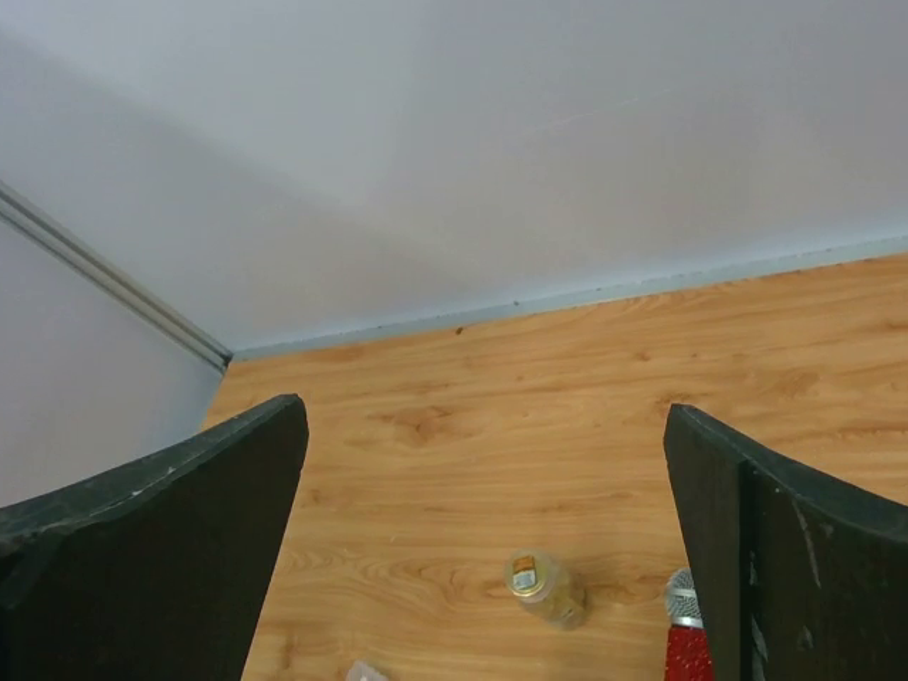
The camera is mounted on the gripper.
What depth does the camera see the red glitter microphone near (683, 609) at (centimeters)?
About 47.9 centimeters.
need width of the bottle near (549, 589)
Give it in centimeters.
About 4.4 centimeters.
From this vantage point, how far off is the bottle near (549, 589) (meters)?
About 0.488 meters.
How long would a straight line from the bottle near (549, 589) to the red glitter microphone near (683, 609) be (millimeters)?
About 106 millimeters.
